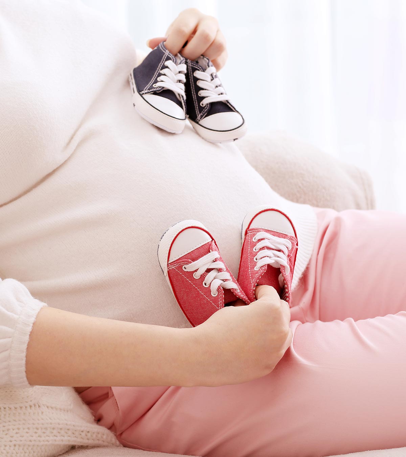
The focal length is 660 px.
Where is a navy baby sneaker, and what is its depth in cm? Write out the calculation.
Pixel: (160, 89)
Edges: (156, 46), (166, 131)
Size in the image = sqrt((166 - 156)^2 + (131 - 46)^2) = 86 px
True size ≈ 8.3 cm
Depth = focal length * true size / size in the image = 660 * 8.3 / 86 = 63.7 cm
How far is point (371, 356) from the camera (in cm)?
52.5
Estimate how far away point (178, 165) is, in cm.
60.1
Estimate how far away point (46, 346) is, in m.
0.490
